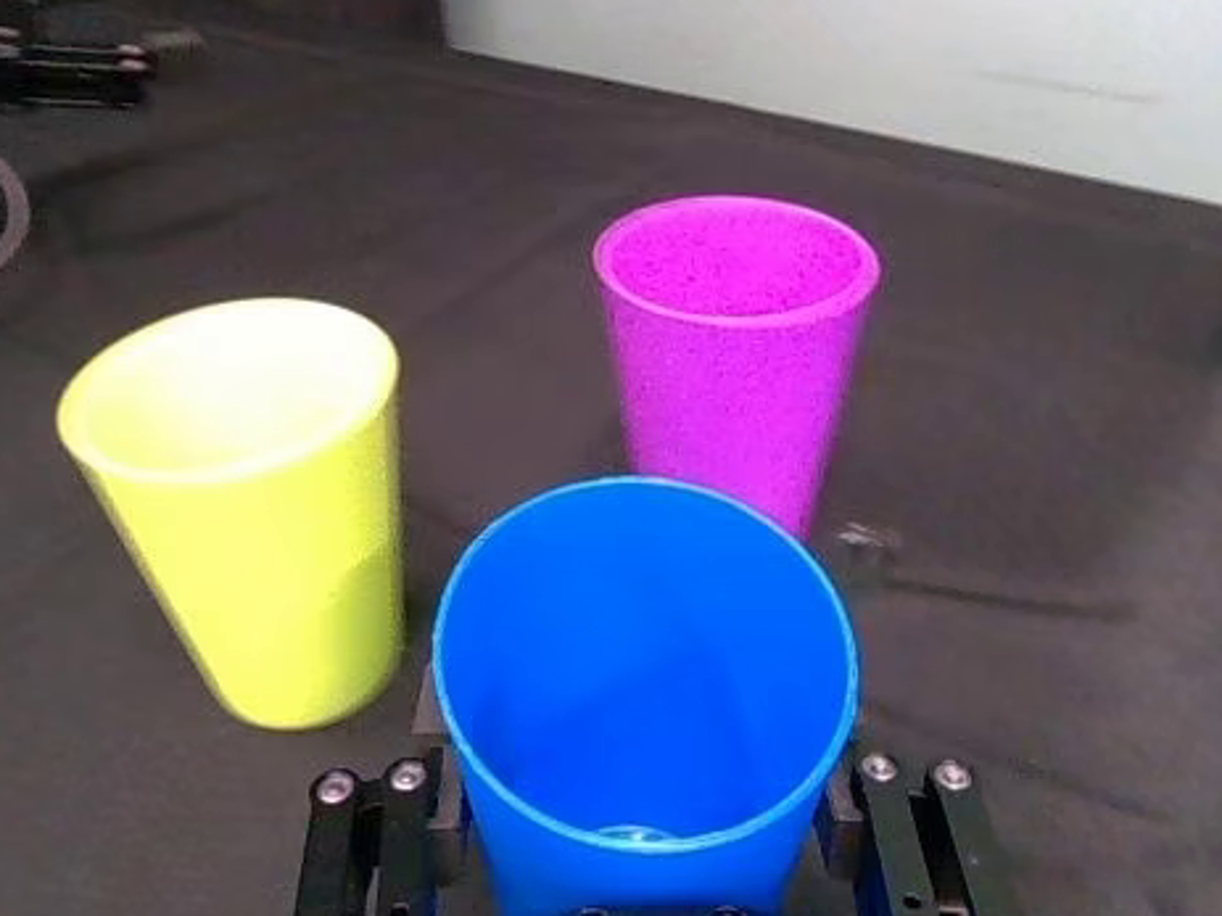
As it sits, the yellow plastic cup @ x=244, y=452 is 8.3 cm tall.
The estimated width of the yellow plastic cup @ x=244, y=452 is 5.5 cm.
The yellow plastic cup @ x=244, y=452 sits 23.7 cm from the camera.
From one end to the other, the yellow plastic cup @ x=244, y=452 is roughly 9.2 cm.
